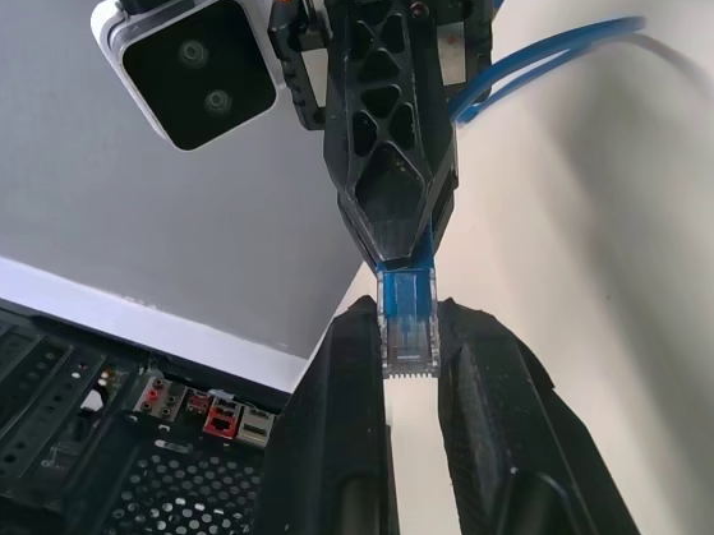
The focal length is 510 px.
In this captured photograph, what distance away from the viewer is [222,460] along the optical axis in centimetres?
28.1

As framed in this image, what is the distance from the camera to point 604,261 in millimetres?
200

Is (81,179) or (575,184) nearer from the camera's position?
(575,184)

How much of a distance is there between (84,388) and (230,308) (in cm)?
55.3

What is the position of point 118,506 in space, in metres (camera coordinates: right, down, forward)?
(-0.113, 0.113, 0.235)

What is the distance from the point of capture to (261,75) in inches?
6.54

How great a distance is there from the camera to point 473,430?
7.1 centimetres

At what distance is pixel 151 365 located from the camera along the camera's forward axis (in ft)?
1.043

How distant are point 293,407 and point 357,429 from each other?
11mm

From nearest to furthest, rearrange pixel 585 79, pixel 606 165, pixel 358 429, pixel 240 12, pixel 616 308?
pixel 358 429, pixel 240 12, pixel 616 308, pixel 606 165, pixel 585 79

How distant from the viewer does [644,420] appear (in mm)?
157

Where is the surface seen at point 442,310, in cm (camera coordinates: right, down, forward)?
(1.6, 0.8, 9.2)

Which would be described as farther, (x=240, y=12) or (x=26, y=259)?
(x=26, y=259)

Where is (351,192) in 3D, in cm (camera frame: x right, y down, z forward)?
(-0.1, -1.5, 10.0)

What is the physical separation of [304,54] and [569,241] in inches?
5.93

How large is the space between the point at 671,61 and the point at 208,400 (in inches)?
11.72

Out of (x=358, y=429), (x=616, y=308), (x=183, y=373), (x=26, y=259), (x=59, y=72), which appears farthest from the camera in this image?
(x=26, y=259)

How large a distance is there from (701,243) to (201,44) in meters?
0.170

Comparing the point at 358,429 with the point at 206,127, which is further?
the point at 206,127

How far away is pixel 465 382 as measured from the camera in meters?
0.076

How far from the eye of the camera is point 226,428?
0.300 meters

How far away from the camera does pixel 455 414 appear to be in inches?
3.17

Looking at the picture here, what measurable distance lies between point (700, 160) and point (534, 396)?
151 mm
